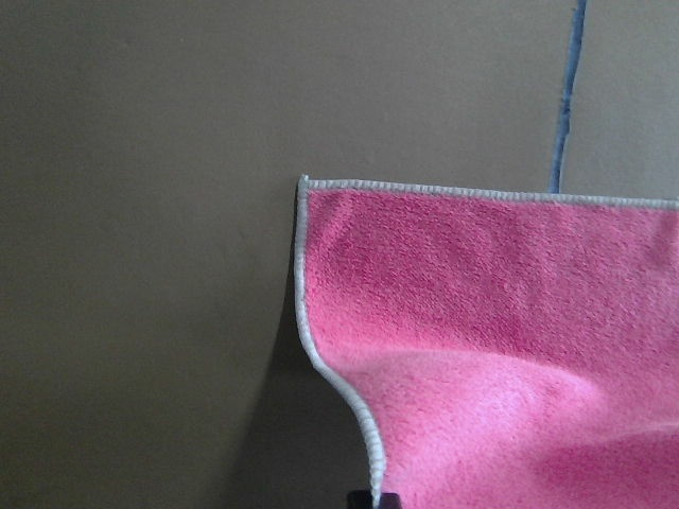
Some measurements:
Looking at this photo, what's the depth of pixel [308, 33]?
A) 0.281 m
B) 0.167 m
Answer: A)
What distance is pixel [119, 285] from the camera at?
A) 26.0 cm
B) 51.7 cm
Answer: A)
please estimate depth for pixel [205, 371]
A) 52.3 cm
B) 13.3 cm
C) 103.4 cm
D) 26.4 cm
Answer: D)
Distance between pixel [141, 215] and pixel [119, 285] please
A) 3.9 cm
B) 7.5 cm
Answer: A)
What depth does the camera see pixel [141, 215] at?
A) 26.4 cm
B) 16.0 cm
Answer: A)
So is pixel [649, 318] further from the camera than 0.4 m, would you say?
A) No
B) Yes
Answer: A)
